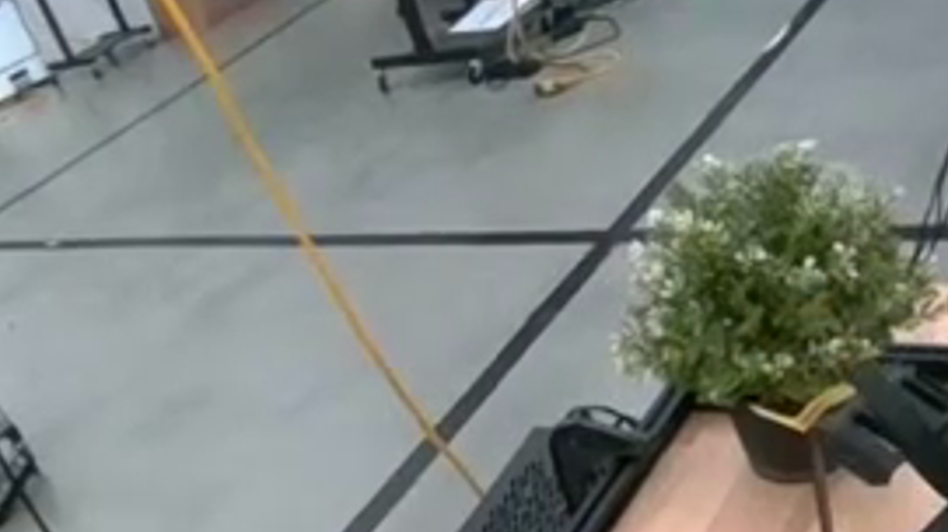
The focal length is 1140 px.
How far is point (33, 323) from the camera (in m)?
4.08
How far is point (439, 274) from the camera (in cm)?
329.0
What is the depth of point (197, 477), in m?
2.80
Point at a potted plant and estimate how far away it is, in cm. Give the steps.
Position in the image: (785, 288)
Endpoints: (692, 395), (858, 182)
Size in the image = sqrt((858 - 692)**2 + (395 - 182)**2) = 270 px
Real size ~ 16.1 cm
Depth = focal length * real size / size in the image = 1140 * 16.1 / 270 = 68.0 cm
